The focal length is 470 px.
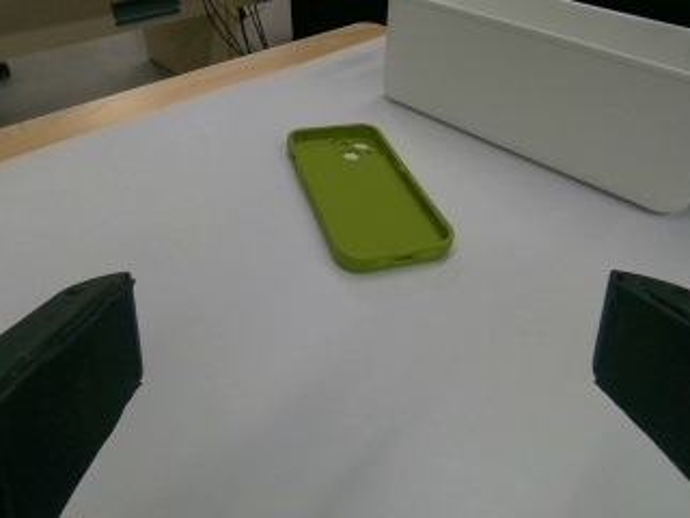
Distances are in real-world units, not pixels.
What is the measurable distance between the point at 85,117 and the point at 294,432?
377 millimetres

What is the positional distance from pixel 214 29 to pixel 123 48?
0.76 m

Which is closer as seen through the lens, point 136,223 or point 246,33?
point 136,223

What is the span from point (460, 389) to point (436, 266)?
0.08 meters

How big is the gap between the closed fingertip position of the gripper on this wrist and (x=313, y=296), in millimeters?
148

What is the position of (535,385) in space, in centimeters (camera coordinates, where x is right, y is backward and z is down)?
(9.1, -23.0, 6.1)

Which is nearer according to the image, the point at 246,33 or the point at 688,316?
the point at 688,316

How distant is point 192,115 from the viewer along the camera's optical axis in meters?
0.40

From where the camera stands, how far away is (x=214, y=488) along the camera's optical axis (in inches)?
7.14

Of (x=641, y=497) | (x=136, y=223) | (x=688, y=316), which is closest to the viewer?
(x=688, y=316)

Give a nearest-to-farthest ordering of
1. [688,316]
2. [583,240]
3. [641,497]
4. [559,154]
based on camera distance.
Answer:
[688,316], [641,497], [583,240], [559,154]

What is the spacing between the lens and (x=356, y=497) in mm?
185

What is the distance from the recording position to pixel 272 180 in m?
0.34

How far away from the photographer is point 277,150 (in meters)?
0.37

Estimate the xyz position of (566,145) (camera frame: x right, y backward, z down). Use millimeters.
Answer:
(162, -354, -83)

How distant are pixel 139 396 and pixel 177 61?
76.74 inches

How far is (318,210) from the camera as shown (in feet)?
0.99

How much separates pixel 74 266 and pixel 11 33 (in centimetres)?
128.4

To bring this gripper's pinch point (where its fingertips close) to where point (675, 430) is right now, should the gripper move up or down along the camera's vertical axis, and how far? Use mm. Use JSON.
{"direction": "down", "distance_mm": 18}

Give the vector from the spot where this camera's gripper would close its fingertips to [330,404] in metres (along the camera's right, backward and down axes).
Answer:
(-0.010, -0.099, 0.059)

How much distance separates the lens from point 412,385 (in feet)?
0.74

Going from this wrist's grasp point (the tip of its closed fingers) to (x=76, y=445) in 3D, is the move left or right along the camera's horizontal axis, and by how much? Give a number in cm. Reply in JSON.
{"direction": "left", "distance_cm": 4.2}

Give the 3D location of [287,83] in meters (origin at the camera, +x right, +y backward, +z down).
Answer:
(-0.057, -0.460, -0.174)

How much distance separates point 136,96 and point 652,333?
0.50 metres

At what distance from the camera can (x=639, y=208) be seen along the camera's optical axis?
34.7 cm

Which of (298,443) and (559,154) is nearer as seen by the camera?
(298,443)

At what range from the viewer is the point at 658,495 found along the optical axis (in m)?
0.20
